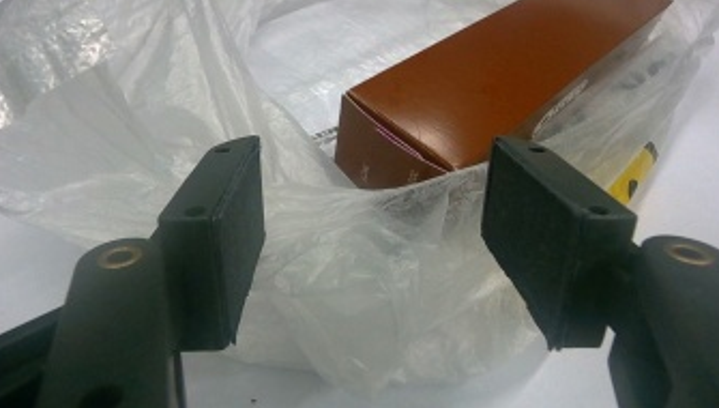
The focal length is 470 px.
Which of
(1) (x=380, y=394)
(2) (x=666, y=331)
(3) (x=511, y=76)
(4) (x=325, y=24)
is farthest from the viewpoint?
(4) (x=325, y=24)

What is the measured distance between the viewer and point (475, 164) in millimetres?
149

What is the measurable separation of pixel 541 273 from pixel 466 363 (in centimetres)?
8.5

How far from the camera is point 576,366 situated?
169mm

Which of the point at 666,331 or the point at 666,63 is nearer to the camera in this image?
the point at 666,331

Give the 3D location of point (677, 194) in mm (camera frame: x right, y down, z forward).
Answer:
(153, -5, 228)

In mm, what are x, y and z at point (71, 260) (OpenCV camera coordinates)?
(-109, 21, 173)

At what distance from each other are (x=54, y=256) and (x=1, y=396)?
131 millimetres

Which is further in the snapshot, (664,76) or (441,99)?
(664,76)

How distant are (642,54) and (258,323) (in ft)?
0.721

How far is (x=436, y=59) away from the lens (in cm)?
18.0

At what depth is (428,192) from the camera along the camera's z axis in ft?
0.440

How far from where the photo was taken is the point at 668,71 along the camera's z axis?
228 millimetres

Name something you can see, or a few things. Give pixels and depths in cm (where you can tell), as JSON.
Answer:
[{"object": "box", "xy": [503, 67], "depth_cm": 18.2}, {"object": "bag", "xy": [106, 91]}]

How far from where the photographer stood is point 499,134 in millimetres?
159

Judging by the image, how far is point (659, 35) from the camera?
239 mm

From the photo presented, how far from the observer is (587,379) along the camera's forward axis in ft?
0.546

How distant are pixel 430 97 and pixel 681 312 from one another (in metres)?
0.117
